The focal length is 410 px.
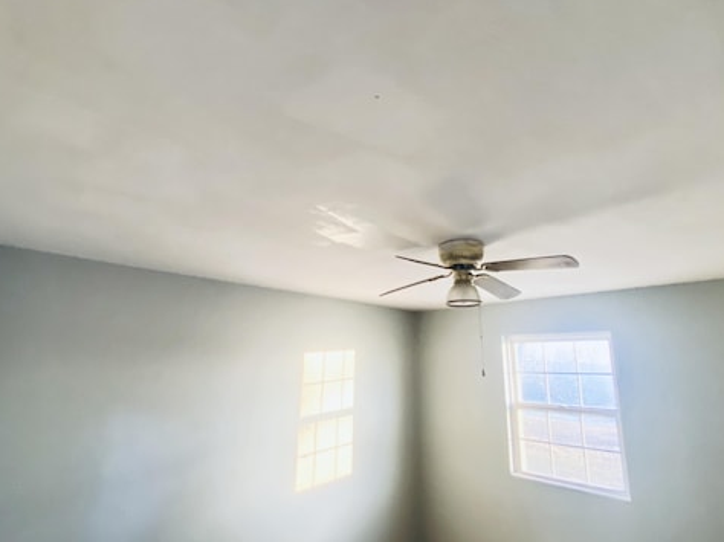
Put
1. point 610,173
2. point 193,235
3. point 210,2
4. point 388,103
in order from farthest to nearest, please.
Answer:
point 193,235
point 610,173
point 388,103
point 210,2

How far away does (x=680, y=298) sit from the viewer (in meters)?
3.46

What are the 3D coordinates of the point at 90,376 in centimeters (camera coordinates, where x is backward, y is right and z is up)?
(-276, -186, -72)

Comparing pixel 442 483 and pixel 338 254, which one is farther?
pixel 442 483

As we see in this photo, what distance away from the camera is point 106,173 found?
63.2 inches

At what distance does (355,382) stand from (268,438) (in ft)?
3.91

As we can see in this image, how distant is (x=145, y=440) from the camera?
2943 millimetres

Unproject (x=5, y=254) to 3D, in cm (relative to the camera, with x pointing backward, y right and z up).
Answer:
(-255, -227, 11)

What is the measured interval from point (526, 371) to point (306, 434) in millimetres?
2354

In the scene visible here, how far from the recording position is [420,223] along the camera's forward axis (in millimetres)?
2024

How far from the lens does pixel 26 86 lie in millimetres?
1103

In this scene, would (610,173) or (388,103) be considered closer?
(388,103)

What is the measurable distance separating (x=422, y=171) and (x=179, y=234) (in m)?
1.49

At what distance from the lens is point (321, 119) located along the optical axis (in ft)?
4.05

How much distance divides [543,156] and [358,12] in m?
0.85

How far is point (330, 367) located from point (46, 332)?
98.1 inches

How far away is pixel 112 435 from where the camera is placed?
9.18 feet

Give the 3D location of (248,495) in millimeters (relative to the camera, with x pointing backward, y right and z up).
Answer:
(-3441, -972, -1908)

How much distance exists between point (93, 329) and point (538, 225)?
2.92 meters

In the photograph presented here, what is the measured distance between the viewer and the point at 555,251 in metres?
2.53

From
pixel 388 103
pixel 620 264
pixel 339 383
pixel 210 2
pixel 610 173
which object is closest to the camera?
pixel 210 2

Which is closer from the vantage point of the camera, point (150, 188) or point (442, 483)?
point (150, 188)

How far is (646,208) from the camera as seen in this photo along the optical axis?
6.16 ft
